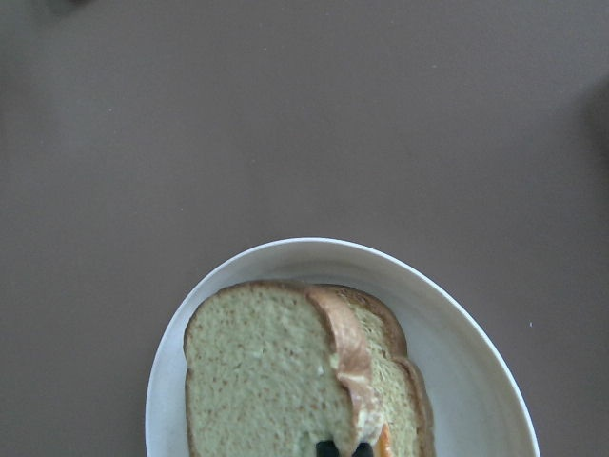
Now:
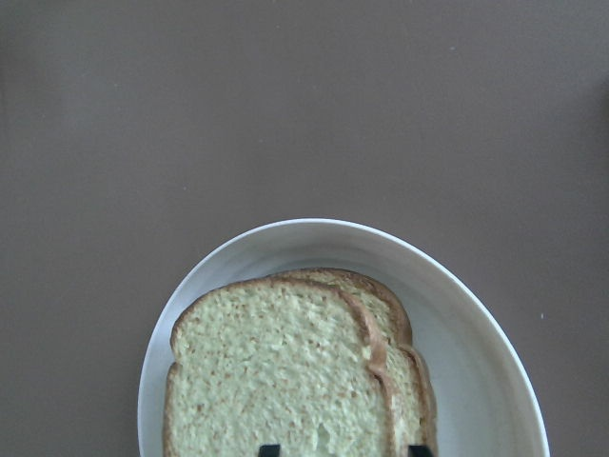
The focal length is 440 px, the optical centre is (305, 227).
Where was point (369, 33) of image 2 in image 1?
[354, 53]
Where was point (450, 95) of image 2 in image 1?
[434, 112]
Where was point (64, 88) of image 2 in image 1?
[61, 114]
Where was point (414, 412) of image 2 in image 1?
[410, 422]
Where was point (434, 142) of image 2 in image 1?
[420, 158]
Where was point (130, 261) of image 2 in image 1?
[133, 282]
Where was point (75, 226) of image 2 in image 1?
[78, 249]
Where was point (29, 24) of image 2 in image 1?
[24, 52]
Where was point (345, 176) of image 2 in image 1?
[337, 193]
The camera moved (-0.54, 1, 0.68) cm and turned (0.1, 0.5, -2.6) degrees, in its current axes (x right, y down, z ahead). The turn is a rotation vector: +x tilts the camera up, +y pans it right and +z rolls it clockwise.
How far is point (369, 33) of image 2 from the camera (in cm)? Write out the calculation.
Same point in image 1: (354, 53)
Lens distortion: small
With the camera's turn undone = (354, 53) rotated by (-0.1, -0.5, 2.6) degrees = (358, 56)
Disparity in y = 56 - 33 = 23 px
Pixels from centre = 56 - 227 = -171 px
Depth = (focal length * move down - pixels from centre * move ahead) / disparity = (440 * 1 - (-171) * 0.68) / 23 = (440 - (-116.28)) / 23 = 556.28 / 23 = 24.2 cm
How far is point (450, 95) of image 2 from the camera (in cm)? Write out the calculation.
Same point in image 1: (434, 112)
Lens distortion: small
With the camera's turn undone = (434, 112) rotated by (-0.1, -0.5, 2.6) degrees = (435, 119)
Disparity in y = 119 - 95 = 24 px
Pixels from centre = 119 - 227 = -108 px
Depth = (focal length * move down - pixels from centre * move ahead) / disparity = (440 * 1 - (-108) * 0.68) / 24 = (440 - (-73.44)) / 24 = 513.44 / 24 = 21.4 cm
